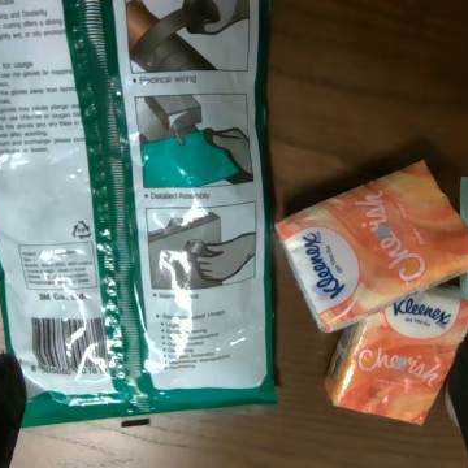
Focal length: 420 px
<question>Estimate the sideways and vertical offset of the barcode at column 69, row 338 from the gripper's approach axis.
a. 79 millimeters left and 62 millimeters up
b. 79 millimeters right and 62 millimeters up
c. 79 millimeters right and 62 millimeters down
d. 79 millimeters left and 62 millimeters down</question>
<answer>d</answer>
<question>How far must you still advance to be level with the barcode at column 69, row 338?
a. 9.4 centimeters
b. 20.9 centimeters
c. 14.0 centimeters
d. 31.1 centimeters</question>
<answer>a</answer>
